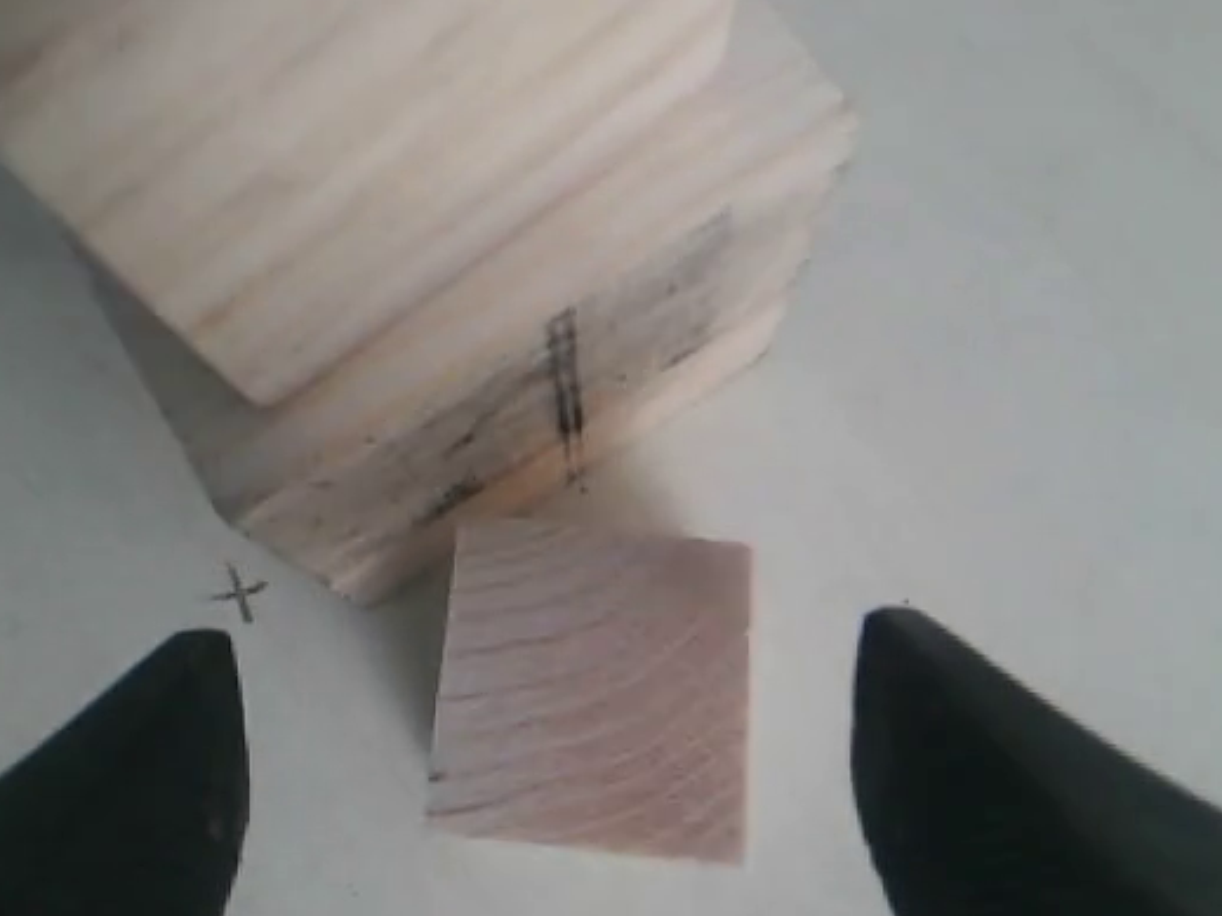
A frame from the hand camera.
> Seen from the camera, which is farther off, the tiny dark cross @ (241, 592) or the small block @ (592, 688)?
The tiny dark cross.
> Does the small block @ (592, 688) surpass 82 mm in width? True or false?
False.
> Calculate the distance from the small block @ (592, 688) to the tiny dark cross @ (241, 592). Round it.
7 cm.
